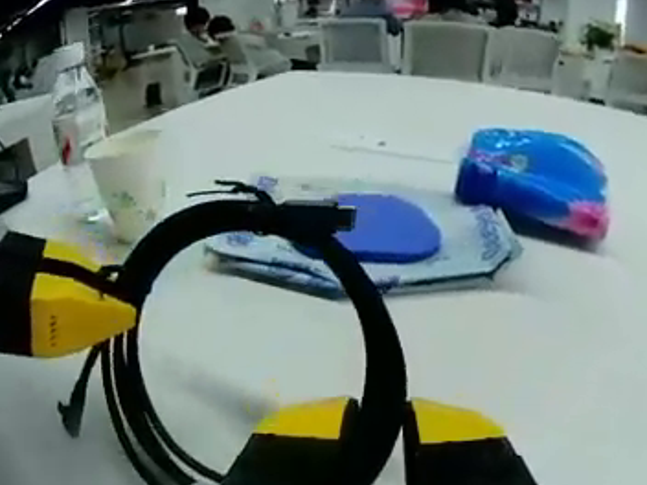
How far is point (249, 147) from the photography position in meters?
0.511

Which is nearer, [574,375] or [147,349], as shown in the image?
[574,375]

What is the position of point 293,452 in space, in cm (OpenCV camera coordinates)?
(-0.8, 4.7, 7.8)

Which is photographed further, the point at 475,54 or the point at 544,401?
the point at 475,54

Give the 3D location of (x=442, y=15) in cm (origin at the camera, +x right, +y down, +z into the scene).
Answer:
(62.5, -125.3, 180.4)

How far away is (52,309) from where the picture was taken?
11.9 cm

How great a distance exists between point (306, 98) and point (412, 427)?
0.754m

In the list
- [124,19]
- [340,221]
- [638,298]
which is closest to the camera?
[340,221]

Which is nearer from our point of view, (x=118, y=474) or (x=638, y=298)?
(x=118, y=474)

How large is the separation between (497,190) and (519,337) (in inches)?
5.31

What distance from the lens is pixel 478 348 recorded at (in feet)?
0.665

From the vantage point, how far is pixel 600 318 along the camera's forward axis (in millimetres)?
206

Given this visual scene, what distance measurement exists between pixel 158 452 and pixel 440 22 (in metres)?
2.036

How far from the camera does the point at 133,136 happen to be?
32.5cm

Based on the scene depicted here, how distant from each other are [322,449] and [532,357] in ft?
0.533

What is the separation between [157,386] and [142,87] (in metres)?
5.086

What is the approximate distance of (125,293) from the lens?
15.5 cm

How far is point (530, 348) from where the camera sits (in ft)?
0.645

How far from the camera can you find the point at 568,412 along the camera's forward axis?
6.13 inches

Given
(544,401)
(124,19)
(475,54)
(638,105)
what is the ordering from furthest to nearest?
(124,19) → (638,105) → (475,54) → (544,401)

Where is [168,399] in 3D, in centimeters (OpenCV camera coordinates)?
(-8.5, 8.4, 18.6)

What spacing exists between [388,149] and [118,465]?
438 mm

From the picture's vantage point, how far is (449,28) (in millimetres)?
1654
